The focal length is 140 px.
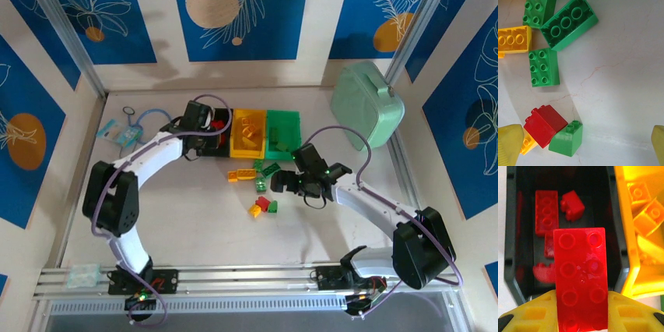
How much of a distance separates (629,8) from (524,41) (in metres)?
0.14

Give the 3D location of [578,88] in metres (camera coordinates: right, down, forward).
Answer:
(-0.003, 0.008, 0.179)

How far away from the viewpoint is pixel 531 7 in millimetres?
170

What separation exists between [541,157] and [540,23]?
19.4 centimetres

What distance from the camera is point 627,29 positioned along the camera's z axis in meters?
0.15

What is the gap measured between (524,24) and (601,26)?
0.330 feet

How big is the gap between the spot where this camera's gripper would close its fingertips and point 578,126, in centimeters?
8.1

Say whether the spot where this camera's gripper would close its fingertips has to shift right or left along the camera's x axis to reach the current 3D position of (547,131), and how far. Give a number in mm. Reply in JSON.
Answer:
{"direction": "left", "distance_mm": 44}

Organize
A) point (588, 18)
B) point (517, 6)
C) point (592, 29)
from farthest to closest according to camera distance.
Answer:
point (517, 6)
point (592, 29)
point (588, 18)

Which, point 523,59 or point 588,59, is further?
point 523,59

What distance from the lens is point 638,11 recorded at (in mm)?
147

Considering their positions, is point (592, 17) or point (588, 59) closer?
point (592, 17)

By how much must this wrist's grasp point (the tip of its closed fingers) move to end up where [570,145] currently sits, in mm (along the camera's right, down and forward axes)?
(-17, 37, 60)

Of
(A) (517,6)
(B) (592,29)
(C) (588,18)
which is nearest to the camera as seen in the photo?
(C) (588,18)

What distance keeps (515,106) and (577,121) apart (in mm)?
109

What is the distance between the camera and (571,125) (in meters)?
0.16

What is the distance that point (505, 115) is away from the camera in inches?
9.08

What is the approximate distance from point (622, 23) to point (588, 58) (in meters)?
0.06

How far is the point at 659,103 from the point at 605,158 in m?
0.10

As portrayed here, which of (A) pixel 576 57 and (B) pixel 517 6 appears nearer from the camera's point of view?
(A) pixel 576 57

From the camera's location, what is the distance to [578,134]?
16.9 cm

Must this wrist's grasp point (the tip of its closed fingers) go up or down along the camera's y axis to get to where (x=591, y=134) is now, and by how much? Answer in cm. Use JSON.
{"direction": "down", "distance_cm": 3.4}

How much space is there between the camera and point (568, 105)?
0.612 ft

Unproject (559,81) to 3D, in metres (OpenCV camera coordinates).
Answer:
(-0.030, -0.003, 0.186)

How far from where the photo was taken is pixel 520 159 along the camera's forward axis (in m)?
0.23

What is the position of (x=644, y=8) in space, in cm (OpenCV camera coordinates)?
(6.9, -8.1, 14.4)

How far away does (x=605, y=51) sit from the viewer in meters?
0.16
